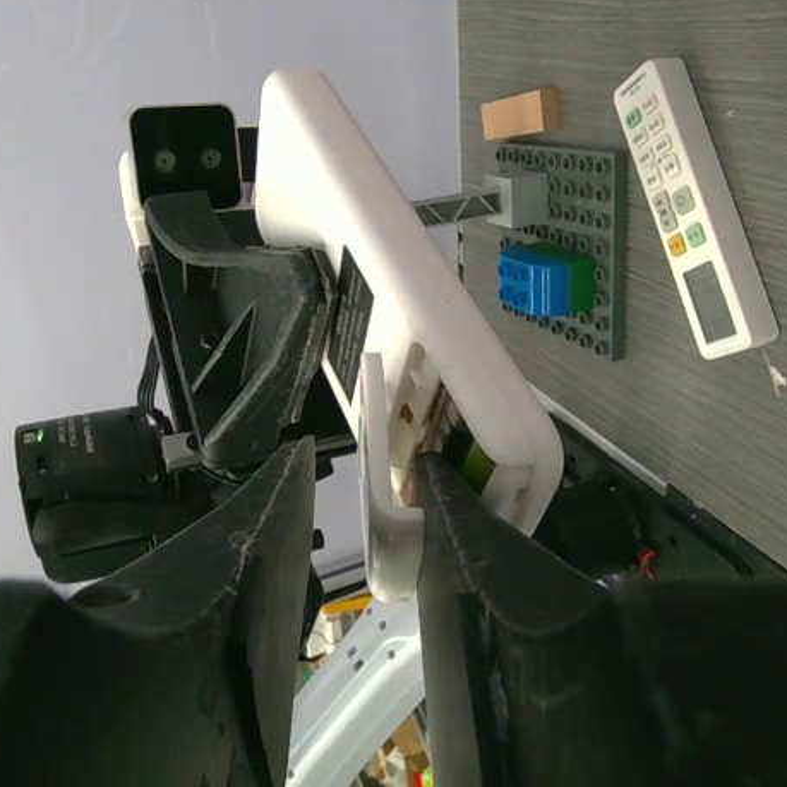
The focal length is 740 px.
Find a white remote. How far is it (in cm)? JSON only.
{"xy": [672, 148], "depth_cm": 35.9}
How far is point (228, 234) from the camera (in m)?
0.240
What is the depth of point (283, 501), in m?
0.110
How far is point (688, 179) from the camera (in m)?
0.355
